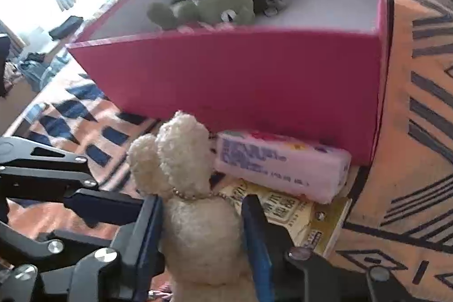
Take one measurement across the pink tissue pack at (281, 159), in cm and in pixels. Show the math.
Physical span ≈ 2.9 cm
Edge pixels: (274, 190), (286, 137)
Span in the image = √((286 − 274)² + (190 − 137)²) = 54 px
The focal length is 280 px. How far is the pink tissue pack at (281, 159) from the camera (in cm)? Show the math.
Distance = focal length × physical span / span in the image = 280 × 2.9 / 54 = 15.0 cm
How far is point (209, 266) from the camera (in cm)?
9.9
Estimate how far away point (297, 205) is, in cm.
13.7
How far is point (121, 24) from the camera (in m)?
0.313
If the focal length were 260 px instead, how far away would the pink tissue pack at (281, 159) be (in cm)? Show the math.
Distance = focal length × physical span / span in the image = 260 × 2.9 / 54 = 14.0 cm
